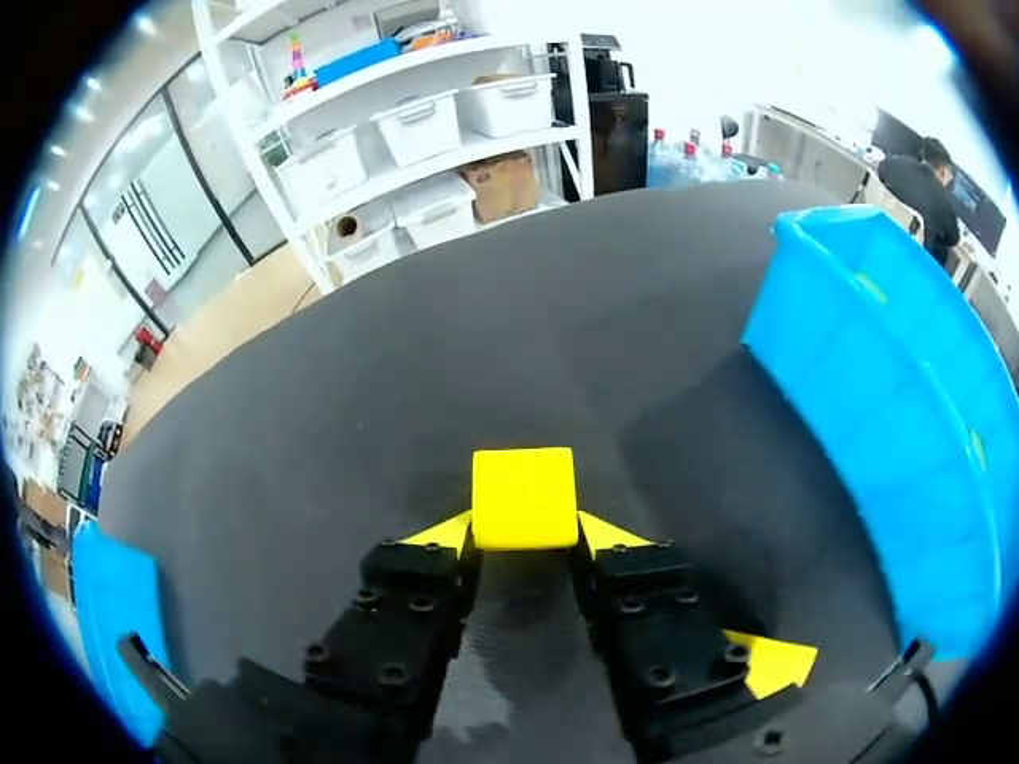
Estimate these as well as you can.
- Measure the width of the small yellow plastic cube from the image. [centimeters] Digits only.
= 2.9
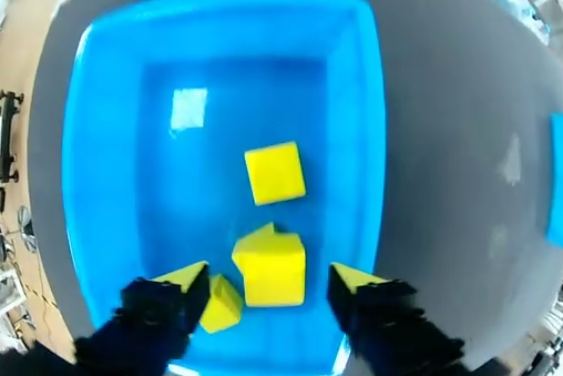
- Measure the width of the yellow cube at (273, 166) from the image. [centimeters] Digits only.
= 3.3
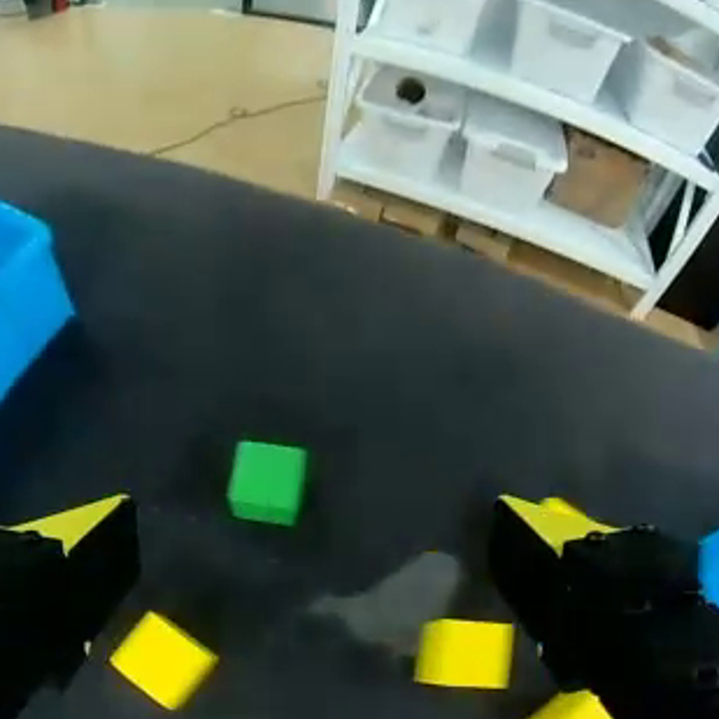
- Measure the width of the green cube at (266, 478) from the image. [centimeters] Digits only.
= 3.1
